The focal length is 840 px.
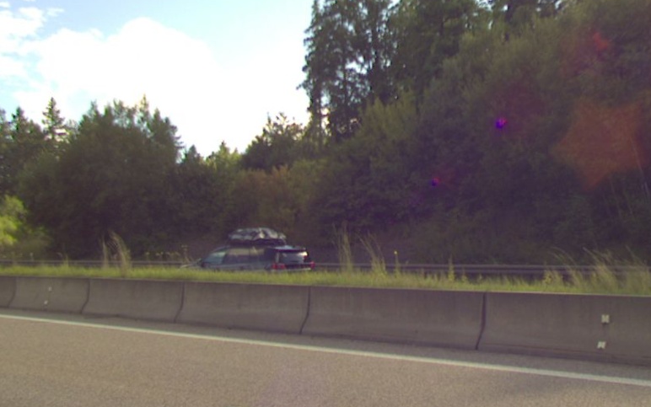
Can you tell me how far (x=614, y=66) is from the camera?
108ft

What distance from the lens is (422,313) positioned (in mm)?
12349

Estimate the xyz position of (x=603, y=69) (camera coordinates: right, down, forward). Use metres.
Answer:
(10.93, -5.10, 32.95)

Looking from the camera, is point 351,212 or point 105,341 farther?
point 351,212

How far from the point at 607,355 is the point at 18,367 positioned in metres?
7.42

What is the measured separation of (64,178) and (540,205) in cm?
3748

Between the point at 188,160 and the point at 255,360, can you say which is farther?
the point at 188,160

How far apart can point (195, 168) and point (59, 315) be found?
39387mm

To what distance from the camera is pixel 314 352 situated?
11823 millimetres

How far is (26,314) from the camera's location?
1997cm

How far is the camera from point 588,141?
1318 inches

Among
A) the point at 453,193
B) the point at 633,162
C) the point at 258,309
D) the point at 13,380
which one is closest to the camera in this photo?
the point at 13,380

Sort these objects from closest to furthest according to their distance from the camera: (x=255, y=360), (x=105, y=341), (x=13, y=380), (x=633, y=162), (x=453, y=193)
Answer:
1. (x=13, y=380)
2. (x=255, y=360)
3. (x=105, y=341)
4. (x=633, y=162)
5. (x=453, y=193)

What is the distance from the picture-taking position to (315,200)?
45.4m

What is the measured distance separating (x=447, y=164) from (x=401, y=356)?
31.8m

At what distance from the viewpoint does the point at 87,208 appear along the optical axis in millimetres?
60094

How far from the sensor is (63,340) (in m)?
14.0

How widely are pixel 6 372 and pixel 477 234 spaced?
31.0 meters

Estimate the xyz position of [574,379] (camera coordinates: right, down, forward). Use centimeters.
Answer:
(269, 185, 895)

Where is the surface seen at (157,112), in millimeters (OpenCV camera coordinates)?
(-11921, -6278, 60673)

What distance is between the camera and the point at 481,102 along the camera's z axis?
1465 inches

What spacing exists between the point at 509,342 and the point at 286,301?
4.52 m

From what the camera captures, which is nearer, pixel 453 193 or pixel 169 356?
pixel 169 356
